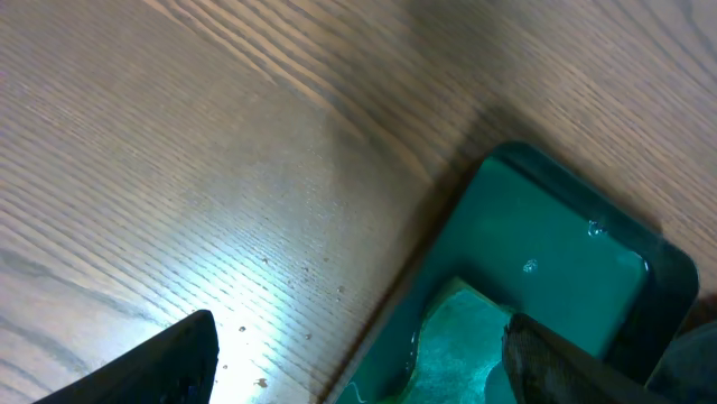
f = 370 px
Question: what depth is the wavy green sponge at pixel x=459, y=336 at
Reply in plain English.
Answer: The camera's distance to the wavy green sponge at pixel x=459, y=336 comes out to 25.1 centimeters.

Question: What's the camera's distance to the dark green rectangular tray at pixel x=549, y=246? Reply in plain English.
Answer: The camera sees the dark green rectangular tray at pixel x=549, y=246 at a depth of 28.5 centimeters.

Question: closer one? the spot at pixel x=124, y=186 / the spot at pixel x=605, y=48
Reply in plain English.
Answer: The spot at pixel x=124, y=186 and the spot at pixel x=605, y=48 differ in depth, and the closer of them is the spot at pixel x=124, y=186.

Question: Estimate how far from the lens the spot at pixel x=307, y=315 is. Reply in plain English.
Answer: The camera sees the spot at pixel x=307, y=315 at a depth of 26.7 centimeters.

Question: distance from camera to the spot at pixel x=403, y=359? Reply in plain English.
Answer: The spot at pixel x=403, y=359 sits 27.3 centimeters from the camera.

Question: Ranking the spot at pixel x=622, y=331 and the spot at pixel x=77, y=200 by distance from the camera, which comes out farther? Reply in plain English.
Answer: Comparing the spot at pixel x=622, y=331 with the spot at pixel x=77, y=200, the object at greater depth is the spot at pixel x=622, y=331.

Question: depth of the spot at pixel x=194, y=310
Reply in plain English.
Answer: Along the camera's viewing axis, the spot at pixel x=194, y=310 is 25.8 centimeters out.

